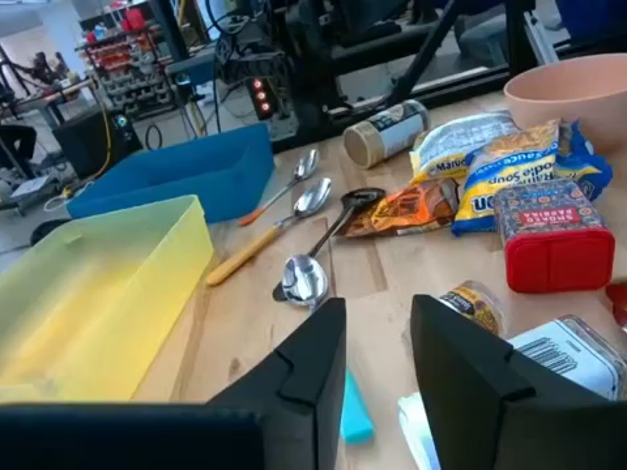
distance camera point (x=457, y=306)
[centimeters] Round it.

~25 cm

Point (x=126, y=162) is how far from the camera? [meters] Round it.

~0.71 m

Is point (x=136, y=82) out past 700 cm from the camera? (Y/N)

N

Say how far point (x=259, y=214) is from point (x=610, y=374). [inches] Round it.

~17 in

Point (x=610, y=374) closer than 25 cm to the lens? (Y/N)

Y

